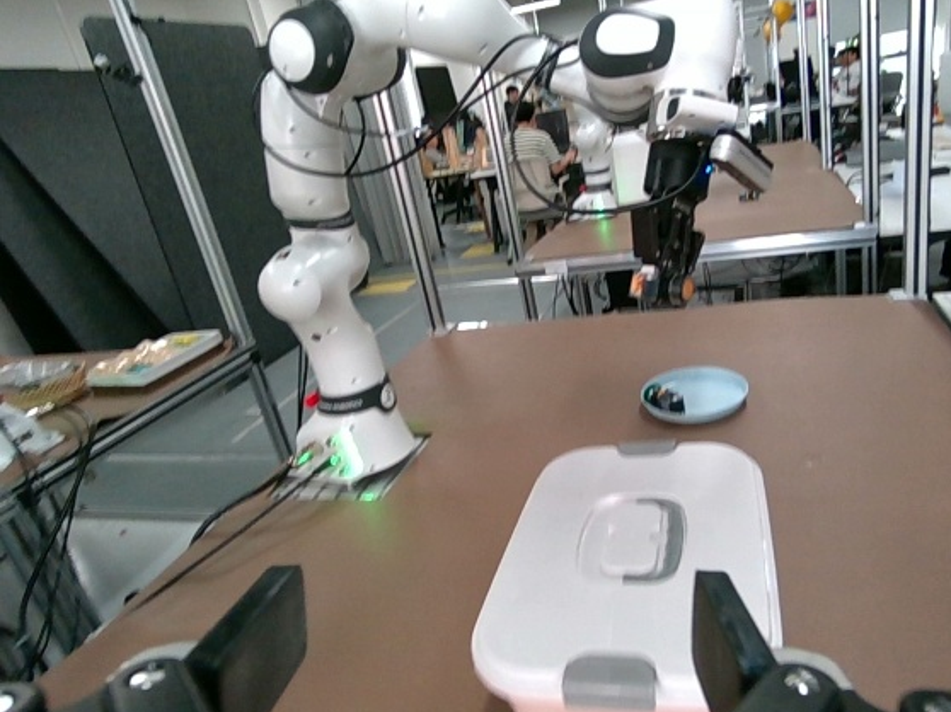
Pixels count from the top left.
The distance from the gripper fingertips to the box at 582,634 is what?
approx 13.0 inches
